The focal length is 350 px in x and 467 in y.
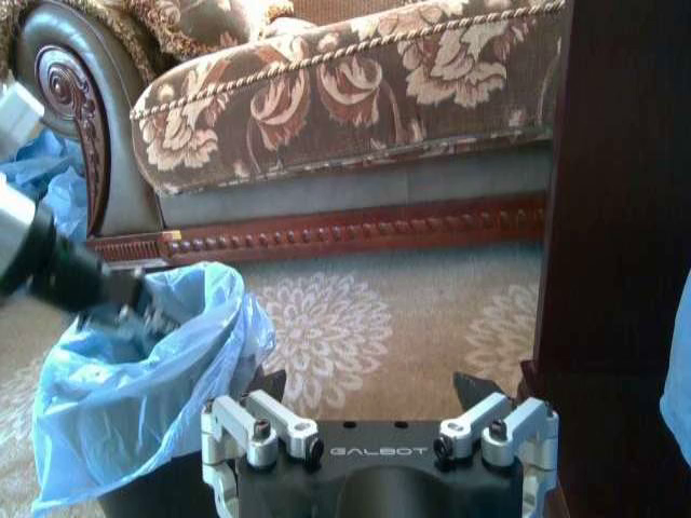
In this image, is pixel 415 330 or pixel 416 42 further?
pixel 415 330

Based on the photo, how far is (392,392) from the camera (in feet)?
2.156

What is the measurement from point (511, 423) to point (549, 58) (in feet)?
2.211

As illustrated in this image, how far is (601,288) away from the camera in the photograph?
0.469 m

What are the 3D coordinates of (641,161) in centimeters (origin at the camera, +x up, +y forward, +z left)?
(9.4, 41.9, -35.2)

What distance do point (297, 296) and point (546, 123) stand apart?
65.0 centimetres

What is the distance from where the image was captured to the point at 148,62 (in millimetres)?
896

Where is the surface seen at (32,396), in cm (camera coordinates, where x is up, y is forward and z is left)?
(-22.6, 79.9, 72.3)

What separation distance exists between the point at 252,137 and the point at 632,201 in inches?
26.37

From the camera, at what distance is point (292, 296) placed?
961 millimetres

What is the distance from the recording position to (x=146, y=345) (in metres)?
0.464

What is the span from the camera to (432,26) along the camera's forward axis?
0.669m

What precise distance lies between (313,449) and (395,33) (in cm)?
69.2

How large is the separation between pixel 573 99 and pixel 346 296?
24.10 inches

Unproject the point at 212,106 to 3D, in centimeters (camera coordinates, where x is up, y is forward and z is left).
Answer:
(26.0, 76.4, 29.8)

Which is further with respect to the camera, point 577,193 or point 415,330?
point 415,330

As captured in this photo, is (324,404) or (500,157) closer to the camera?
(324,404)

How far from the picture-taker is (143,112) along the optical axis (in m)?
0.804

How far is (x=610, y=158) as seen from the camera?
1.390 feet

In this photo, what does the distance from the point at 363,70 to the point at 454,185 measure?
0.291 m

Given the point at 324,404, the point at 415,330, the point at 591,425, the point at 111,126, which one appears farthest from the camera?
the point at 111,126

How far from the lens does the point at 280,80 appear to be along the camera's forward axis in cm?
72.8

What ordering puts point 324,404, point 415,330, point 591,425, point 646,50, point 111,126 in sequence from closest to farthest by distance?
point 646,50 → point 591,425 → point 324,404 → point 415,330 → point 111,126
